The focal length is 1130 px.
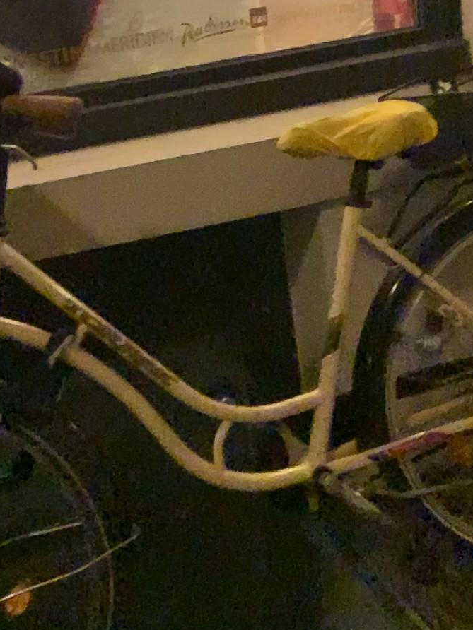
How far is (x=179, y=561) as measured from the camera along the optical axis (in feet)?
7.58

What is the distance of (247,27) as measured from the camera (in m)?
2.40

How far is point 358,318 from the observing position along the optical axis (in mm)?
1940

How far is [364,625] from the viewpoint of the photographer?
2109 mm

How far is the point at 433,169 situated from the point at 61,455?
2.71 ft

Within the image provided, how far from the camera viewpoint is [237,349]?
98.1 inches

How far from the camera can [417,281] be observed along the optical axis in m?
1.96

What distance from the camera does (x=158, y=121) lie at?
7.29ft

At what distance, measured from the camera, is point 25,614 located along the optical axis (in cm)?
191

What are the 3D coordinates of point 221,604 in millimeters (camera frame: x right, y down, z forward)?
(-31, 549, 2191)

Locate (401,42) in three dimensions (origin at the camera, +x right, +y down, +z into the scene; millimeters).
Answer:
(354, -584, 2415)

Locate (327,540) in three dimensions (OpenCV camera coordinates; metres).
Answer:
(0.18, 0.44, 2.28)

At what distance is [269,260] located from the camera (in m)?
2.38
